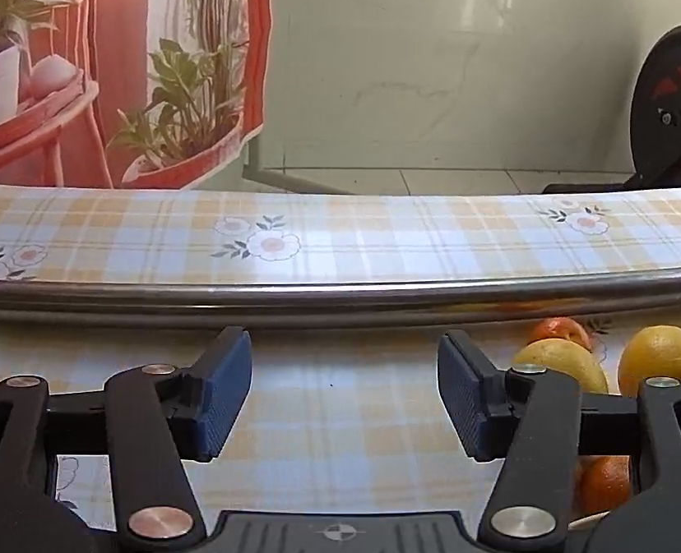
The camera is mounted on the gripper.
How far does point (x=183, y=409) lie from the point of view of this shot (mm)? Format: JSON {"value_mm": 101}
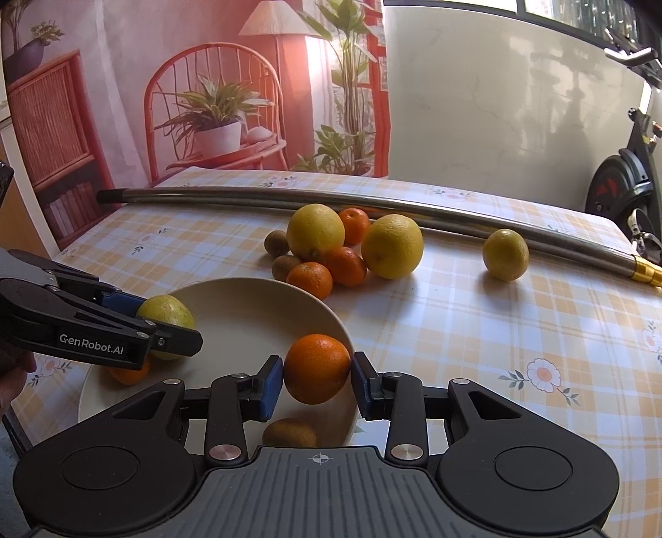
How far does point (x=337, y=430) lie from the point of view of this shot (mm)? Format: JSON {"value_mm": 153}
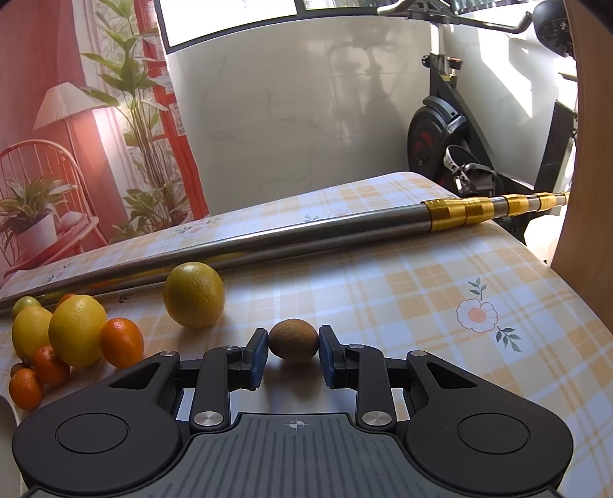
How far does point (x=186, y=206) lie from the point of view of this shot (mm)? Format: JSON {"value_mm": 1101}
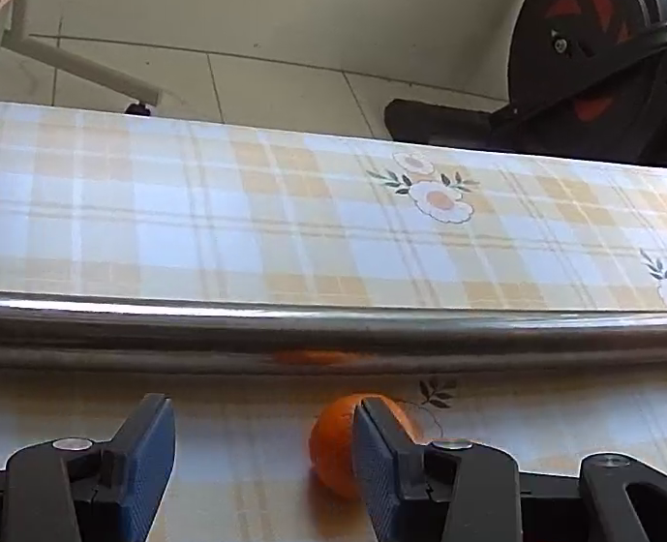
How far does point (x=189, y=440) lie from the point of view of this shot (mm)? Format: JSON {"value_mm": 253}
